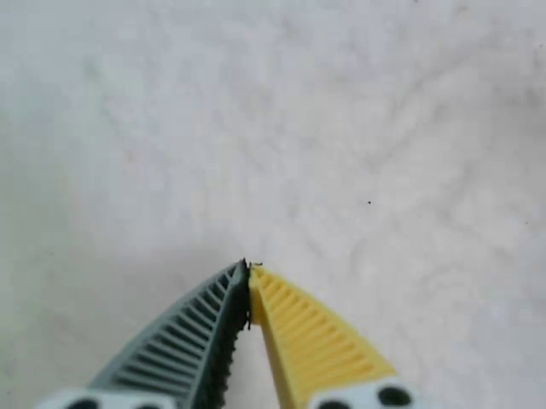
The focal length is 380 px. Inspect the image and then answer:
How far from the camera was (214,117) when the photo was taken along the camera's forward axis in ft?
0.521

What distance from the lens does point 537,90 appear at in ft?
0.499

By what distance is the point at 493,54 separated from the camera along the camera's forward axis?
0.156 metres

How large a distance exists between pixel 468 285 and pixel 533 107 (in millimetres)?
75

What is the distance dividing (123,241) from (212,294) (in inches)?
2.23

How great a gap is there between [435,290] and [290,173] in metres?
0.069

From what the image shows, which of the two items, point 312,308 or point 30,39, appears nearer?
point 312,308

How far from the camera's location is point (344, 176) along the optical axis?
15.0 cm

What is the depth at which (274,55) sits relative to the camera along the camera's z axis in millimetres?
163

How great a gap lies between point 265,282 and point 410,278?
0.182 ft

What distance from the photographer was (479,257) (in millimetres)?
141

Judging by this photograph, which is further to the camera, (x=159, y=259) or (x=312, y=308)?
(x=159, y=259)

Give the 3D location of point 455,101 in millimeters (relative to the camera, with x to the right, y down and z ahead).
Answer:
(72, -41, 153)

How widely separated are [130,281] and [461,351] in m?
0.122

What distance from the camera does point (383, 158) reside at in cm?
15.0

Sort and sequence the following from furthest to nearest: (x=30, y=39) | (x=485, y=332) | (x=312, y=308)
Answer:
1. (x=30, y=39)
2. (x=485, y=332)
3. (x=312, y=308)

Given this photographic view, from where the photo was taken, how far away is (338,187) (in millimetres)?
149

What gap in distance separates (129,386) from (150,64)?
0.432 feet

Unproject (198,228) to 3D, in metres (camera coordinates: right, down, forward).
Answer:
(-0.029, 0.009, 0.149)

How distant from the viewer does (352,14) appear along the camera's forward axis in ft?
0.539

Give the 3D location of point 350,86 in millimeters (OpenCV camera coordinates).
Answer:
(31, -49, 158)

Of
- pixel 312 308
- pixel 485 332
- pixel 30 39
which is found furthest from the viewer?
pixel 30 39
